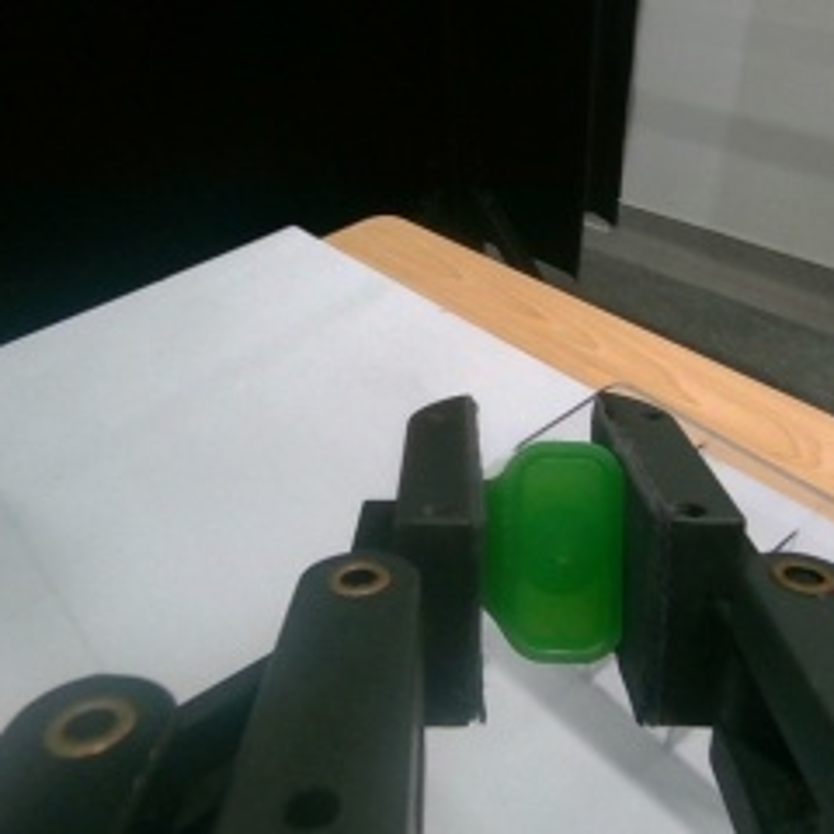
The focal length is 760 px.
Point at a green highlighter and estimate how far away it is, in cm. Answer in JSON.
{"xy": [554, 564], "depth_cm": 8.6}
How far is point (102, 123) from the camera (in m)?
0.910
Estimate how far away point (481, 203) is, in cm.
150.1
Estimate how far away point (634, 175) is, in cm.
193.2
